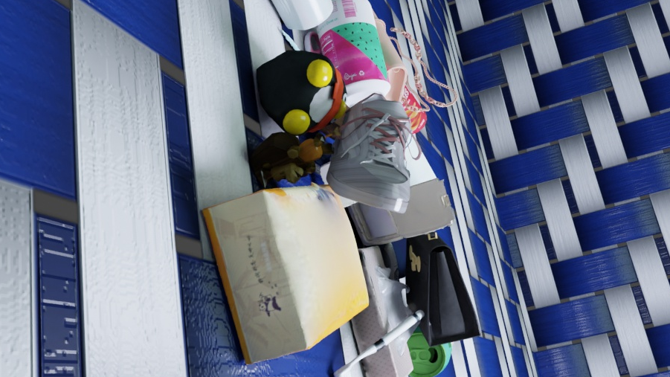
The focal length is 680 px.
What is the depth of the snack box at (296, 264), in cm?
67.6
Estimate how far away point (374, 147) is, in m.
0.725
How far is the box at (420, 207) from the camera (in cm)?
89.0
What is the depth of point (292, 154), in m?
0.692
